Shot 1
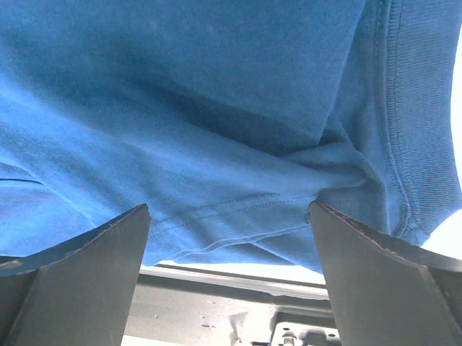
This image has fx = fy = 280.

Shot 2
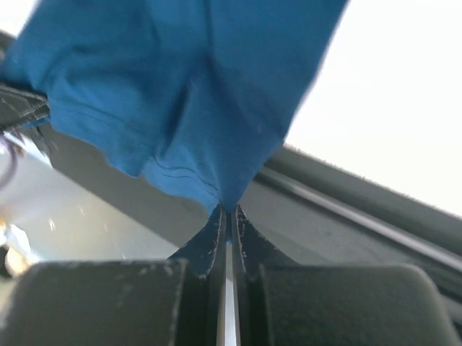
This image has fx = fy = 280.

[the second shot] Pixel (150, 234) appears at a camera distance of 0.33 meters.
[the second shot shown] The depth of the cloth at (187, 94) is 0.22 meters.
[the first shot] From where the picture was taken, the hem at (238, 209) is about 0.16 meters away.
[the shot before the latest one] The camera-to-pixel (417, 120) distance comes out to 0.12 meters.
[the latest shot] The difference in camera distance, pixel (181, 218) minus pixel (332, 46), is 0.13 meters.
